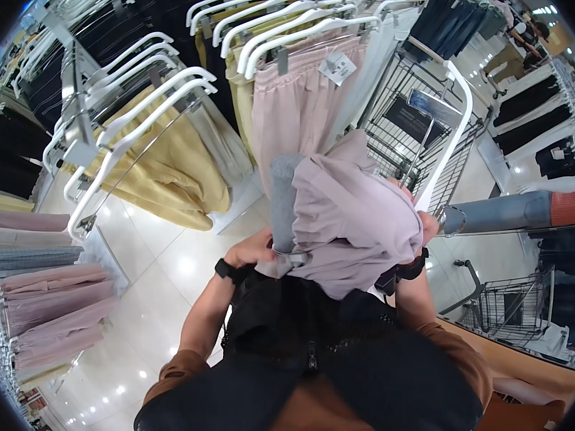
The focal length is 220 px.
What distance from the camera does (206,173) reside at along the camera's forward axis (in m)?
0.790

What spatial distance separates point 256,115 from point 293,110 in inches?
3.65

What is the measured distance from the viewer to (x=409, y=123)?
82.8cm

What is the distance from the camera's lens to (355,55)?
1.367 ft

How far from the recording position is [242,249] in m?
0.372

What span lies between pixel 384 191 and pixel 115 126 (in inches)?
14.43

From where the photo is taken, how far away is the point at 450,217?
1.331 m

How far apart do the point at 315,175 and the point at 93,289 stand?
80.00 inches

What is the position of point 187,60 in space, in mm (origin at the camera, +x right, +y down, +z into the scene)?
(-298, -460, 487)

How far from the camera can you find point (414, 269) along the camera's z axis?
0.293 meters

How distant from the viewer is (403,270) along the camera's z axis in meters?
0.309

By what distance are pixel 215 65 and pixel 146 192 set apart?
1.358 ft

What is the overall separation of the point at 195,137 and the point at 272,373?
2.034 feet

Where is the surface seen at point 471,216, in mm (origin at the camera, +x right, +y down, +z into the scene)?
(1439, 6, 1286)

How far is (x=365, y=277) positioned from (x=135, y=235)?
1.727m

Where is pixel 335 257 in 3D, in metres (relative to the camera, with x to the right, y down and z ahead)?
(0.065, 0.057, 0.291)

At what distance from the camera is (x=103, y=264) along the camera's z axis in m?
1.276

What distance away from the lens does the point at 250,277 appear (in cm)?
61.7
